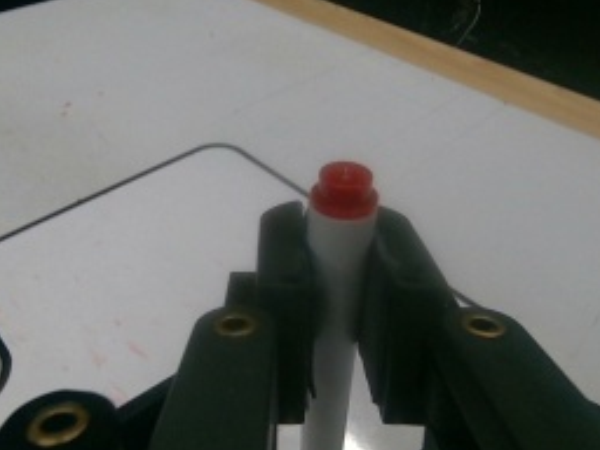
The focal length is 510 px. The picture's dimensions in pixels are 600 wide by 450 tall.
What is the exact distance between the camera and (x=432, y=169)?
0.304m

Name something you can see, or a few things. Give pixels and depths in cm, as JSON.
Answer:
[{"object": "marker", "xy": [338, 291], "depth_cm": 9.2}, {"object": "whiteboard", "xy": [144, 256], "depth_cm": 23.5}]

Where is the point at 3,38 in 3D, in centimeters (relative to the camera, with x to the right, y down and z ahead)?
(-24.4, -15.3, 41.2)

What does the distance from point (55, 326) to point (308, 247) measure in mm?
156

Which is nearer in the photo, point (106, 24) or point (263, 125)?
point (263, 125)

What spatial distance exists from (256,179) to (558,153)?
0.632ft

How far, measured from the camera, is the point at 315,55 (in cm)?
41.5

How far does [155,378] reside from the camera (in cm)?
18.9

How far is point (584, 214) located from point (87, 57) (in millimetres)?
362

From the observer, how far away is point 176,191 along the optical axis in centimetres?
27.3

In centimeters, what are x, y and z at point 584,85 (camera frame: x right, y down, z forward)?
(87.6, -42.9, 158.7)

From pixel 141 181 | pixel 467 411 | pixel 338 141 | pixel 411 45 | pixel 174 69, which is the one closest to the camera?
pixel 467 411

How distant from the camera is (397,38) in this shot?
489 mm

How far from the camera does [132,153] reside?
0.988 feet

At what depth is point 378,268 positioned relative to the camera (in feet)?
0.279

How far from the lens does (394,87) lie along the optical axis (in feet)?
1.240

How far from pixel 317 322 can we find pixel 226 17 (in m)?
0.429

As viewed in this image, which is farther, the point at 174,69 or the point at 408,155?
the point at 174,69
